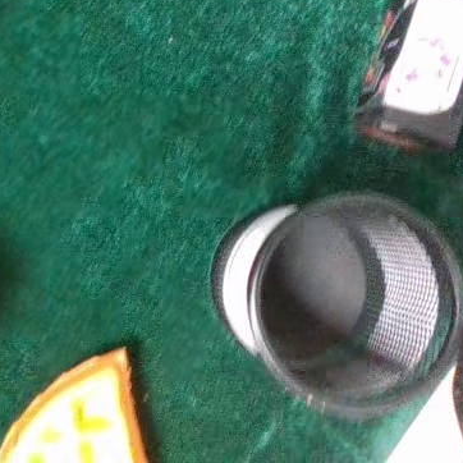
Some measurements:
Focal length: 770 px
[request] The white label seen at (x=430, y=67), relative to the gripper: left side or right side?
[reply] right
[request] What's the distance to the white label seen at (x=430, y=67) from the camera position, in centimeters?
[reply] 37.6
